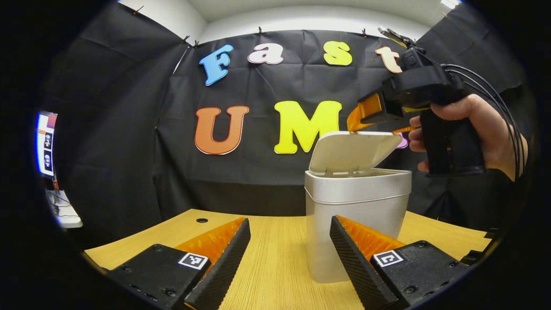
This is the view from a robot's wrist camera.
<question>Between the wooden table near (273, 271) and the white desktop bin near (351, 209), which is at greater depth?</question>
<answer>The wooden table</answer>
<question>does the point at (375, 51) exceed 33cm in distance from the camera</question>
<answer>Yep</answer>
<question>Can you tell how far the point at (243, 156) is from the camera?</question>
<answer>82.8cm</answer>
